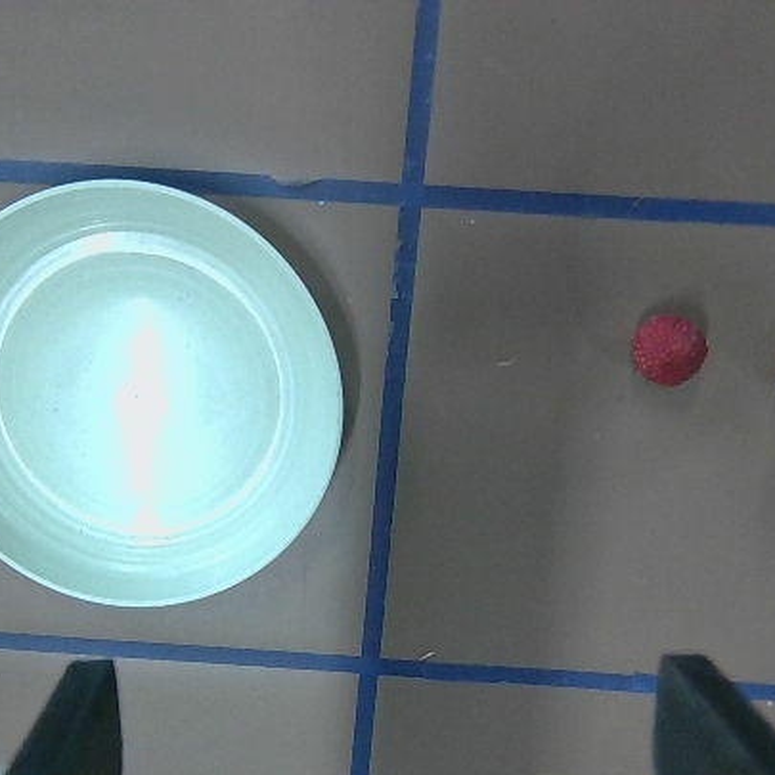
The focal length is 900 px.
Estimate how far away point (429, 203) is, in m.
0.396
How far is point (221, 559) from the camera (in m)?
0.430
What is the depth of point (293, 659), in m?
0.464
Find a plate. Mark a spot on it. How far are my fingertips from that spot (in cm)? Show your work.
Where the fingertips would meet: at (385, 673), depth ≈ 15.9 cm
Plate: at (125, 374), depth ≈ 41.6 cm
Forward = object depth − fingertip depth = 41.6 − 15.9 = 25.7 cm
Right of the fingertips ≈ -10.3 cm
Down from the fingertips ≈ -7.7 cm
Total distance = √(forward² + right² + down²) = √(25.7² + (-10.3)² + (-7.7)²) = 28.7 cm
